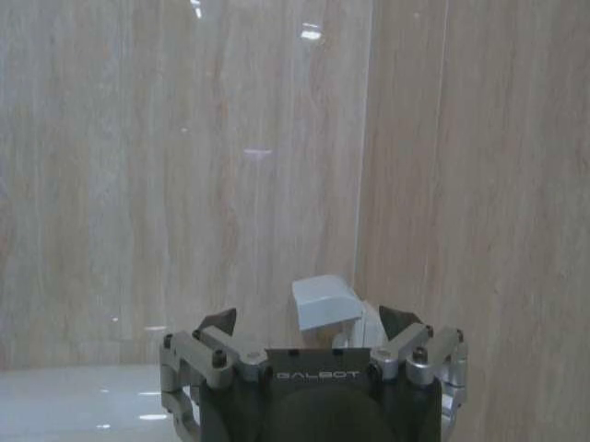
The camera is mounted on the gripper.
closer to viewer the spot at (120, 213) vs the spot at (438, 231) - the spot at (438, 231)
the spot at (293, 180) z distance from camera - 633 mm
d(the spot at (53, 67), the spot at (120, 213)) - 221 mm
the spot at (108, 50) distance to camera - 539 mm
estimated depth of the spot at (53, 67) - 527 mm
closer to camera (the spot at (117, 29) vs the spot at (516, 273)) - the spot at (516, 273)
